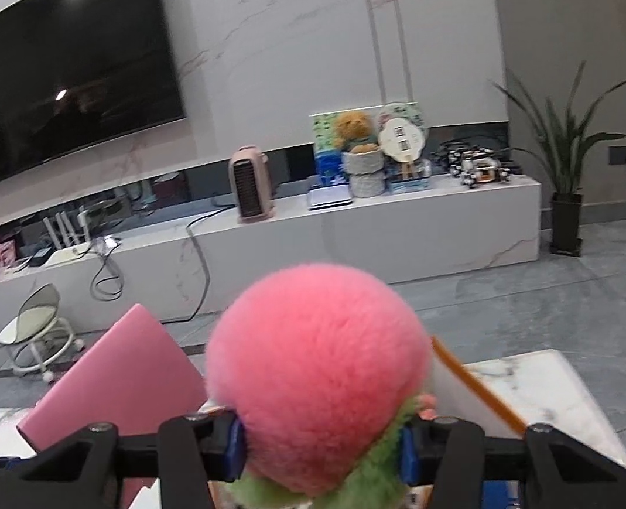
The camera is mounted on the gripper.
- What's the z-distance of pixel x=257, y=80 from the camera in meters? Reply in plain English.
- I'd estimate 1.51 m.
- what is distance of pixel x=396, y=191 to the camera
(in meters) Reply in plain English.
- It's roughly 1.51 m from the lens.
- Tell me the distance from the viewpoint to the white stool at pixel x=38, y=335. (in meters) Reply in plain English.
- Somewhere near 1.31 m.
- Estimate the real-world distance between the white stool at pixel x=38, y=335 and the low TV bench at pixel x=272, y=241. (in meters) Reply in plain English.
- Around 0.91 m, point to point.
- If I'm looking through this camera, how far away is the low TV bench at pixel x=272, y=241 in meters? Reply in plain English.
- I'd say 1.48 m.
